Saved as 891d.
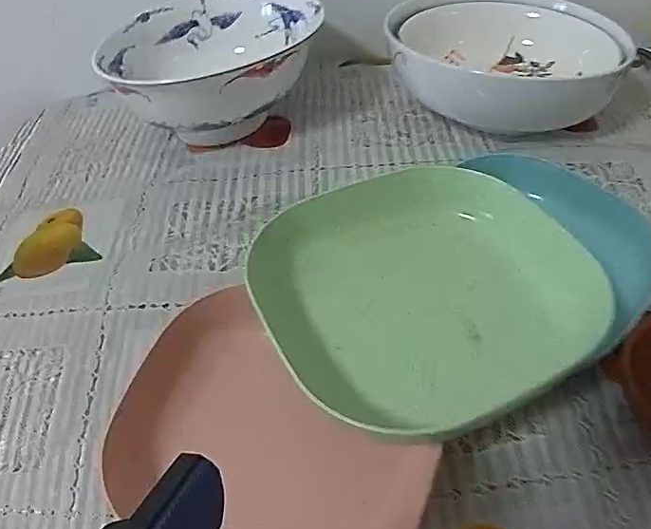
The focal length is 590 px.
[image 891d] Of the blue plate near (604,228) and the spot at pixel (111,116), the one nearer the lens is the blue plate near (604,228).
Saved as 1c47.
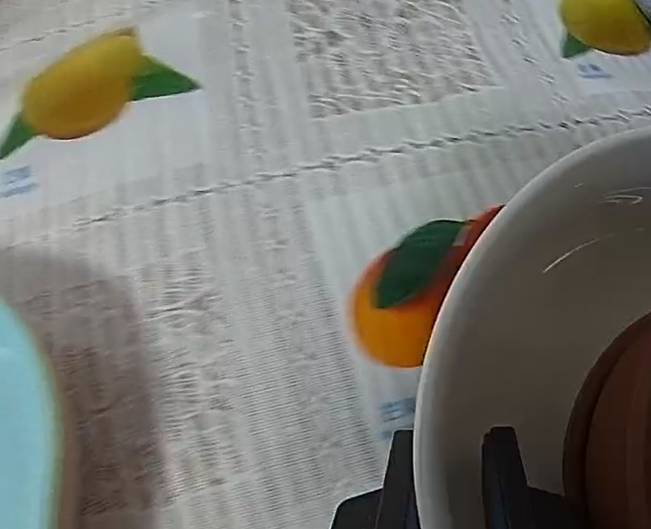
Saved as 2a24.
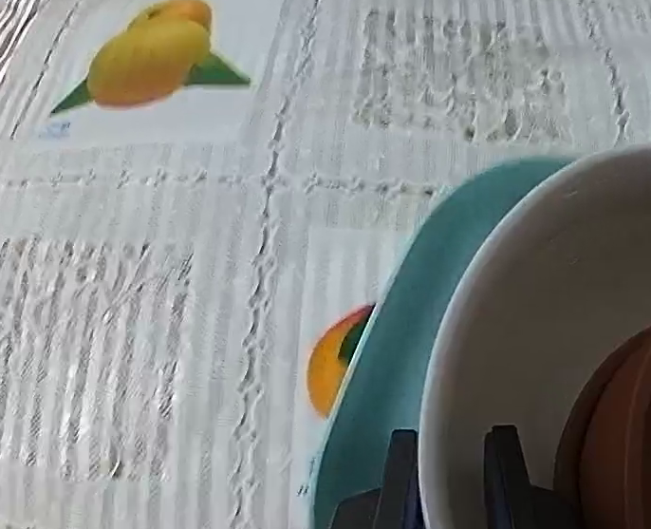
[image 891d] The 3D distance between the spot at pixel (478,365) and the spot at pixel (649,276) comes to 11.9 centimetres.
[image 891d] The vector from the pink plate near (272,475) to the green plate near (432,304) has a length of 10.5 centimetres.
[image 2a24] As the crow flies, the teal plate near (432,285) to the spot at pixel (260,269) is 6.6 centimetres.
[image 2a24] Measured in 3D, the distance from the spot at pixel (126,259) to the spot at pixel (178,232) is 2.0 centimetres.
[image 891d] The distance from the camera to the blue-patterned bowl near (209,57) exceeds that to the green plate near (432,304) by 22.4 centimetres.
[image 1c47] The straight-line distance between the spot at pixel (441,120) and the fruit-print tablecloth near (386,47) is 4.5 centimetres.
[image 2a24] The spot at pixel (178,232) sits 19.1 centimetres from the camera.
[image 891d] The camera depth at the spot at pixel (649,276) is 27.3 centimetres.
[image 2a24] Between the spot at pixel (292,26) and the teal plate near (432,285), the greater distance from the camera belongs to the spot at pixel (292,26).
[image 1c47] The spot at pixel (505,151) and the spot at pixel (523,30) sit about 7.4 centimetres from each other.
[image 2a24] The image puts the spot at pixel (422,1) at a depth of 23.5 centimetres.
